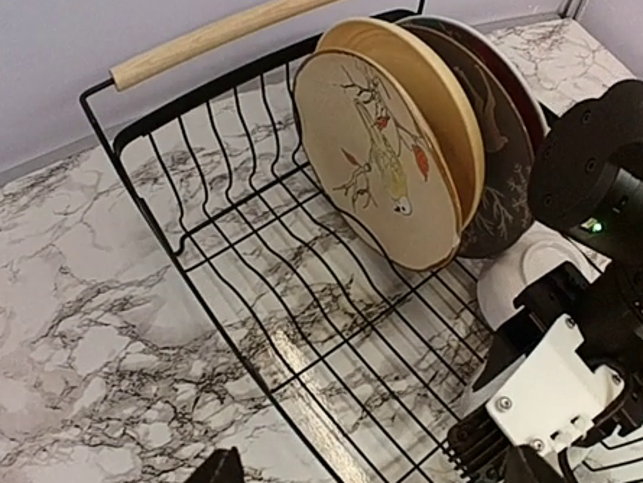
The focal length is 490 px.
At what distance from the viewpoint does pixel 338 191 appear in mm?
469

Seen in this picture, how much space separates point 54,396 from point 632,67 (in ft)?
3.11

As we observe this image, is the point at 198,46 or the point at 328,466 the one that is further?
the point at 328,466

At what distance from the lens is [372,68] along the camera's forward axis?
320mm

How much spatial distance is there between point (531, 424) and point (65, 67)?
53.5 centimetres

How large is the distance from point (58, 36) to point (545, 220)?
0.49 m

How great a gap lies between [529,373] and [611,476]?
267 mm

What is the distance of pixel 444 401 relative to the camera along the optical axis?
0.40m

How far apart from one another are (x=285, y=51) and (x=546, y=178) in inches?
10.62

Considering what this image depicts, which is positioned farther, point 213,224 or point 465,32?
point 213,224

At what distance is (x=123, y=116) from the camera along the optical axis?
547 millimetres

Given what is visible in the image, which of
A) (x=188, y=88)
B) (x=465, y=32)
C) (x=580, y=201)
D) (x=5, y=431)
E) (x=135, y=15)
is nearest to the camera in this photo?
(x=580, y=201)

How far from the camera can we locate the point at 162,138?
54.0 cm

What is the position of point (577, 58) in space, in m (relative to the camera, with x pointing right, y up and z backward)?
(0.400, 0.288, -0.658)

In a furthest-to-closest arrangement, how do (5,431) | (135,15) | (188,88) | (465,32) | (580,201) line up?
(188,88)
(135,15)
(5,431)
(465,32)
(580,201)

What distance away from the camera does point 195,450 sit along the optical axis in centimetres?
37.1

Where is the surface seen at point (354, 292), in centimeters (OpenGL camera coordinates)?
(3.0, -4.7, -44.8)

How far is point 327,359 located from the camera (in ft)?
1.36

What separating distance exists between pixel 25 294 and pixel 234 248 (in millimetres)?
225

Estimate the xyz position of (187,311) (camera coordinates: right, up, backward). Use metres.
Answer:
(-0.123, -0.064, -0.434)

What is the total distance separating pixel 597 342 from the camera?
220 millimetres

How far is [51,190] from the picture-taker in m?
0.50

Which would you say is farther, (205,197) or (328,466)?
(205,197)
